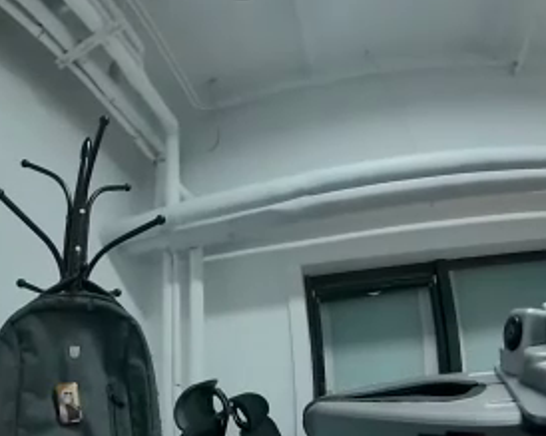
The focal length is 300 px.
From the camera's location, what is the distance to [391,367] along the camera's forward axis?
1887mm

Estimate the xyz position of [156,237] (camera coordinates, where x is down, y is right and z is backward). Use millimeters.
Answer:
(101, -717, -1800)

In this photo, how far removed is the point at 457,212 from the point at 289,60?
1.571 metres

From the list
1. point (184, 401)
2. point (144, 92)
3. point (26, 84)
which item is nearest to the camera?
point (184, 401)

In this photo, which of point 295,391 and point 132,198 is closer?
point 295,391

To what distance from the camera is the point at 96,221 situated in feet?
5.575

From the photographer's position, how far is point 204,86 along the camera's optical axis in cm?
245.7

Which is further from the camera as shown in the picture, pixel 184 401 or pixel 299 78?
pixel 299 78

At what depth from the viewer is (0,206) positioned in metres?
1.011

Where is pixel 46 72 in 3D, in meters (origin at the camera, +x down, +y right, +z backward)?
(-0.984, -1.258, -1.514)

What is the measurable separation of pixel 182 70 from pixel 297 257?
1563 mm

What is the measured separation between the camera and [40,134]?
1371mm

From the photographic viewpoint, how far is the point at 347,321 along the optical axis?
2.074 meters

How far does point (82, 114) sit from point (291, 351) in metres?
2.041

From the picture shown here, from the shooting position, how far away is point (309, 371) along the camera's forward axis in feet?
5.403

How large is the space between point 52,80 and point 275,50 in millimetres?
1541

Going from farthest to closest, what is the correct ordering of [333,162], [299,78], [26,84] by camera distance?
[299,78]
[333,162]
[26,84]

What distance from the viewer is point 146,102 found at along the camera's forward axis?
181.0 cm

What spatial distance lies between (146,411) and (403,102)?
95.79 inches

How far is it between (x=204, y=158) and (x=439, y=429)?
7.465ft

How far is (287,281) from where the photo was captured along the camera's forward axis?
1.932 m

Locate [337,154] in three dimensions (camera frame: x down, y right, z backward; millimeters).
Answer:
(-416, 419, -2076)

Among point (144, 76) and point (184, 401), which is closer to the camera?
point (184, 401)
